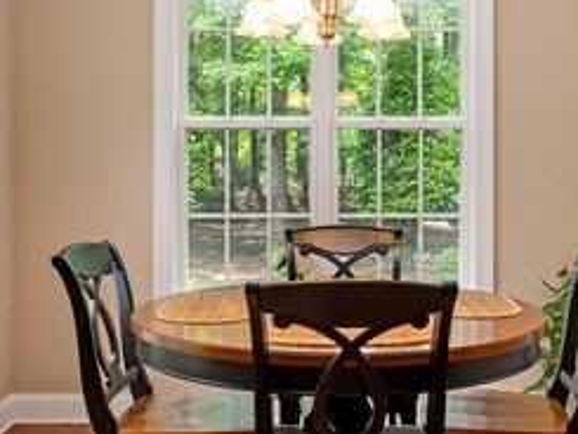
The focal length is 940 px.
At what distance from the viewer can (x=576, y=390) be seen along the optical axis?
8.97ft

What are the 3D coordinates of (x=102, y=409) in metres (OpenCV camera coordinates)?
(-0.51, 0.52, 2.65)

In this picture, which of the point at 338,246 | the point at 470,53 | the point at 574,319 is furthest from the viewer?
the point at 470,53

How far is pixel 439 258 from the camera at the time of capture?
4449 mm

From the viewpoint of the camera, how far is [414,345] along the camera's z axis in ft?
7.56

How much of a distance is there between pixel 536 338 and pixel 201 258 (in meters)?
2.18

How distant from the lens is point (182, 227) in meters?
4.42

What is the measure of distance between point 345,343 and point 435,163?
2.40m

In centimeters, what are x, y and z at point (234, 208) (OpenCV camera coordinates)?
(-25, -4, 443)

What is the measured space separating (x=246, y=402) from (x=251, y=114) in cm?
181

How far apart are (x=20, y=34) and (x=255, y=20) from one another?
79.0 inches

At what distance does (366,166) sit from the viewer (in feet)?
14.5

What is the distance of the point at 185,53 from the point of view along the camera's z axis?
14.4 feet

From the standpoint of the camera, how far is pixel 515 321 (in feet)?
8.78

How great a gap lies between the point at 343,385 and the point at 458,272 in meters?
2.28

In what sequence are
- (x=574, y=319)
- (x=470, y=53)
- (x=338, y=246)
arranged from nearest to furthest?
(x=574, y=319) → (x=338, y=246) → (x=470, y=53)

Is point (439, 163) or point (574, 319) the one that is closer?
point (574, 319)

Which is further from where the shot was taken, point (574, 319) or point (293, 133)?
point (293, 133)

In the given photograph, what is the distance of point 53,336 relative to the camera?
441 cm

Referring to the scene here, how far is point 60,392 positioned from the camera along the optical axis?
174 inches

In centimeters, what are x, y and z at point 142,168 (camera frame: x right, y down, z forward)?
(-67, -23, 435)

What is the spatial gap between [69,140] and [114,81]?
1.12ft

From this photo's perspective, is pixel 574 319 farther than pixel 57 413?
No
